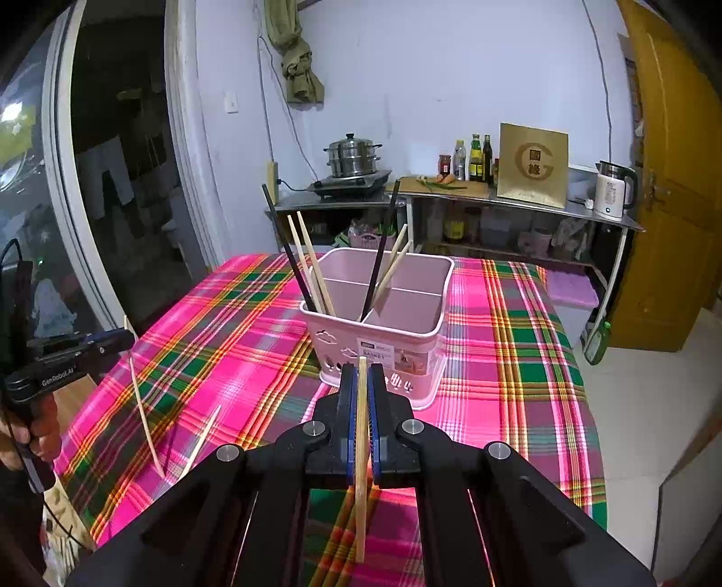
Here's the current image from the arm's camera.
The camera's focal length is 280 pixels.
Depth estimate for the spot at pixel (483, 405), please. Maybe 27.3 cm.
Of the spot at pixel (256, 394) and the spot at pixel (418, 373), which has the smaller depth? The spot at pixel (418, 373) is closer.
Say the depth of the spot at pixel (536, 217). Maybe 119.1 cm.
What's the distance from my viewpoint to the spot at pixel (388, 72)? Looks like 112.3 cm.
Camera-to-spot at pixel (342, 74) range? Roughly 120.5 cm.
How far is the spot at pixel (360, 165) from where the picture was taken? It's 122.5 cm away.
